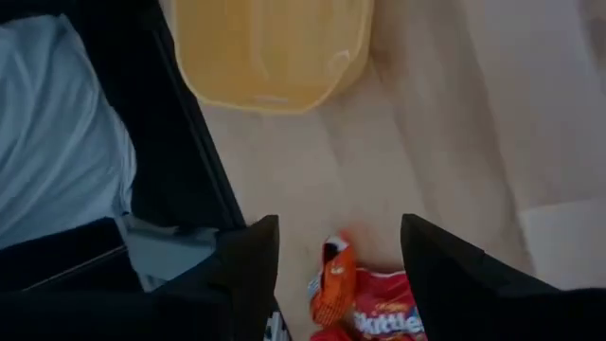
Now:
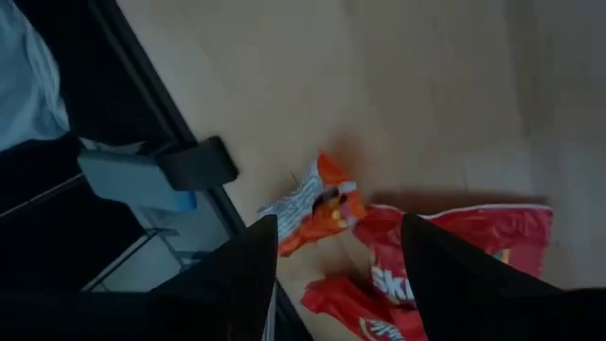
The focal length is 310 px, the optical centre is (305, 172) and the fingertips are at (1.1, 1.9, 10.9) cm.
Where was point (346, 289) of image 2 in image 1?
[339, 336]
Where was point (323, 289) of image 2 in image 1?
[323, 338]
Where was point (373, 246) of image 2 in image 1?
[352, 293]
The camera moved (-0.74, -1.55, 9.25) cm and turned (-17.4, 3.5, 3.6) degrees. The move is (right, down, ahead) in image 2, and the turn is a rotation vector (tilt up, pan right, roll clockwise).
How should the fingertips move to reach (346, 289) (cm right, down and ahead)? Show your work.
In image 1: (339, 336)
Lens distortion: small
Corrected for the turn = (339, 336) rotated by (17.4, -3.5, -3.6) degrees = (324, 227)
Shift in y = 227 - 289 = -62 px
Pixels from centre = 227 - 172 = 55 px
Depth = (focal length * move down - pixels from centre * move ahead) / shift = (310 * (-1.55) - 55 * 9.25) / (-62) = (-480.5 - 508.75) / (-62) = -989.25 / (-62) = 16.0 cm
Right of the camera = (x - centre x) * depth / focal length = (346 - 305) * 16.0 / 310 = 2.1 cm
Down from the camera = (y - centre y) * depth / focal length = (289 - 172) * 16.0 / 310 = 6.0 cm
From the fingertips = (right, down, depth) - fingertips = (2.1, 6.0, 16.0) - (1.1, 1.9, 10.9) = (1.0, 4.1, 5.1) cm
If I closed now, would that point be between the fingertips? no
